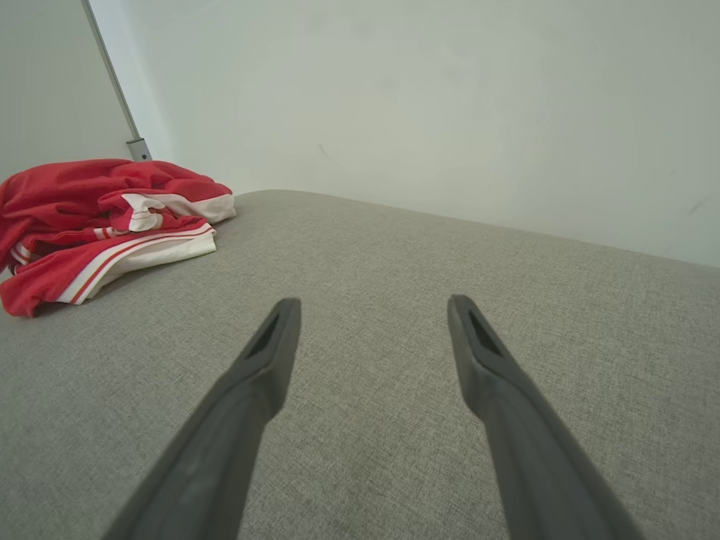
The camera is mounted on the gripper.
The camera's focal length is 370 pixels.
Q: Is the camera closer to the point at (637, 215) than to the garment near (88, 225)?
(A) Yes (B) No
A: B
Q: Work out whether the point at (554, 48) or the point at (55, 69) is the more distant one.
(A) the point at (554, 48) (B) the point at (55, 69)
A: B
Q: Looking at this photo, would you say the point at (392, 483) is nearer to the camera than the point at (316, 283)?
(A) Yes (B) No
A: A
